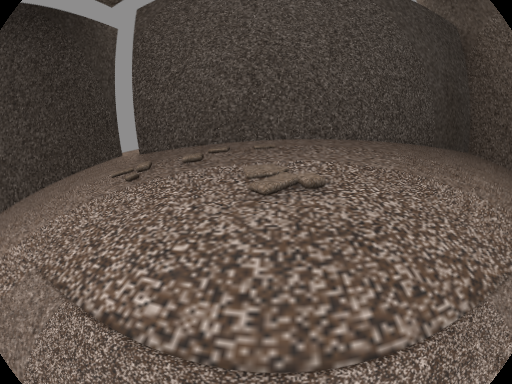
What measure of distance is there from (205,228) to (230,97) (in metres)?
1.313

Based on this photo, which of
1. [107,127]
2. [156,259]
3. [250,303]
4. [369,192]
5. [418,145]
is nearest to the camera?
[250,303]

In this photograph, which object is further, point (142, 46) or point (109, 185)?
point (142, 46)

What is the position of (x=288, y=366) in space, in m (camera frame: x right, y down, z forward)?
(0.021, 0.113, 0.078)

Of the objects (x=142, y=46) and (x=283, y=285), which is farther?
(x=142, y=46)

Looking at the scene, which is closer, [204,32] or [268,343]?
[268,343]

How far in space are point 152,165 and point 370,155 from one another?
103.7cm

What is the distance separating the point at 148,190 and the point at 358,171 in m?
0.590

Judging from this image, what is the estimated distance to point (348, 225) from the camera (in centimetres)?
22.8

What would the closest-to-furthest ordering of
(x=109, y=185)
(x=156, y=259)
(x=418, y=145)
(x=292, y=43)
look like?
(x=156, y=259) < (x=109, y=185) < (x=292, y=43) < (x=418, y=145)

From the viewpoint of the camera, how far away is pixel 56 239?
20.1 centimetres

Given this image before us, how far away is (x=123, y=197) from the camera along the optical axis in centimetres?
40.2

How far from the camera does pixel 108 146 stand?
167.1 cm

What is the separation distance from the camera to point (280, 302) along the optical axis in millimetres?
132

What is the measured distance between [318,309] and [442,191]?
45.8 centimetres

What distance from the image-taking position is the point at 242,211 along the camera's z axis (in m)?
0.295

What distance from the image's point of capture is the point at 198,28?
1.059 meters

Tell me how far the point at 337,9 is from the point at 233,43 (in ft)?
3.192

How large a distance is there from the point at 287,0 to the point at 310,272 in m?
1.842

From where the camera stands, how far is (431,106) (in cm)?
104.8

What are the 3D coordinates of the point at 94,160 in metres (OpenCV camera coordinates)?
(-1.820, -0.355, 1.467)

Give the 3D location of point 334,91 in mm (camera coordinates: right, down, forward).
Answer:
(613, -785, 1186)

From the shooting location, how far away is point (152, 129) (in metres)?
1.435
